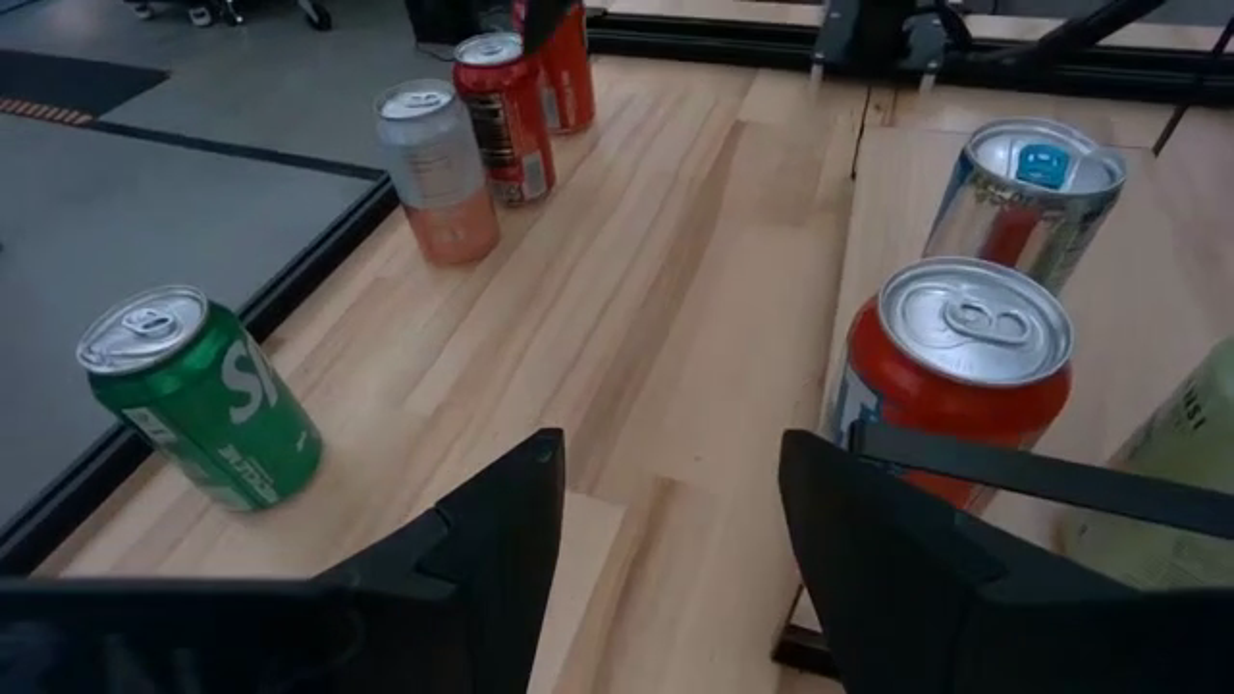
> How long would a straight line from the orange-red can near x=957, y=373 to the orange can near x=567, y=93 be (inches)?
Around 19.4 inches.
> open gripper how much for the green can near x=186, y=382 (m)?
Around 0.065 meters.
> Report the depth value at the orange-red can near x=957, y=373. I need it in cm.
Around 17.6 centimeters.
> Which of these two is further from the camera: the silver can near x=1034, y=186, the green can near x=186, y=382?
The green can.
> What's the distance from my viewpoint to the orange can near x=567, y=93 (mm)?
Around 578 millimeters.
